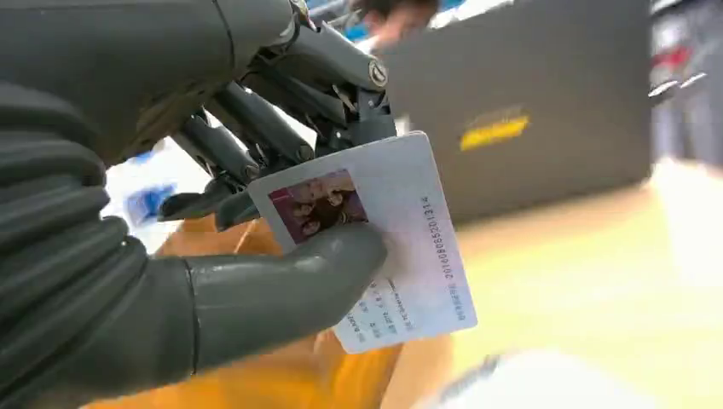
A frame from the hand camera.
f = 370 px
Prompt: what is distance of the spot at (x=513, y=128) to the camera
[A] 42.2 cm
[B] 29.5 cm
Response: A

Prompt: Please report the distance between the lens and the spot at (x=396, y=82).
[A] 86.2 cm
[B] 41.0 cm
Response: B

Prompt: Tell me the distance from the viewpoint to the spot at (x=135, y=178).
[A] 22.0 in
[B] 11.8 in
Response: A

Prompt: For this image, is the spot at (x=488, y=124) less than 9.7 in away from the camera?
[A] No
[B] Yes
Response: A

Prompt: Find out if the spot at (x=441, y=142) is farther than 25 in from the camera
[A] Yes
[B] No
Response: B

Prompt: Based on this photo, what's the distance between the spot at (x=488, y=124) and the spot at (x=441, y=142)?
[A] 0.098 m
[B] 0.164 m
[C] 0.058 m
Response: C

